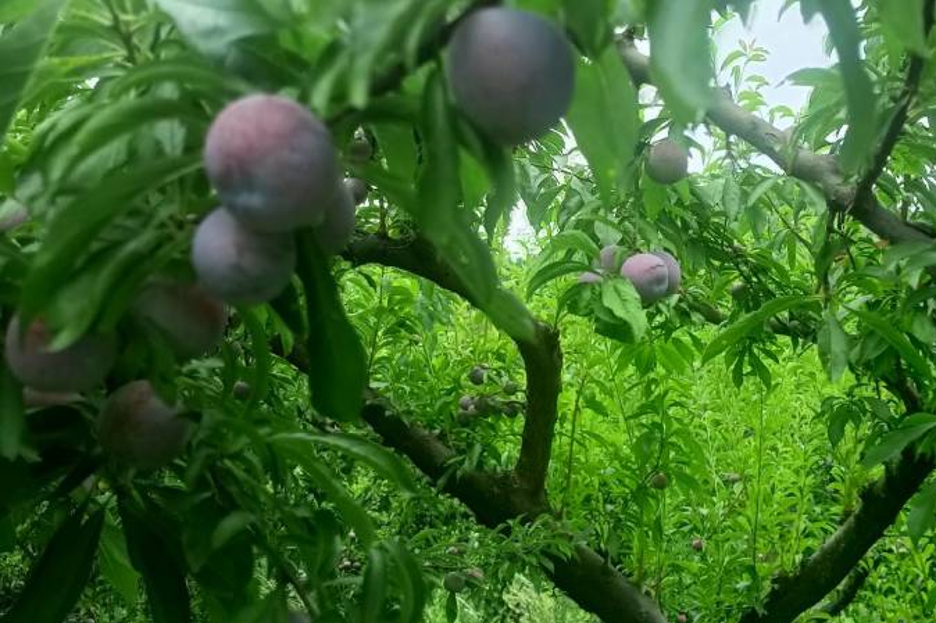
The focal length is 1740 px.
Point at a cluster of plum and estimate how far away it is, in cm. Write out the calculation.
Pixel: (268, 197)
Edge pixels: (240, 301), (295, 101)
Apparent span = sqrt((295 - 240)^2 + (301 - 101)^2) = 207 px
True span: about 7.3 cm
Depth = focal length * true span / apparent span = 1740 * 7.3 / 207 = 61.4 cm
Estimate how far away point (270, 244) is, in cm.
63.5
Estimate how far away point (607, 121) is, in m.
0.72
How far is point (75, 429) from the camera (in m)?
0.85
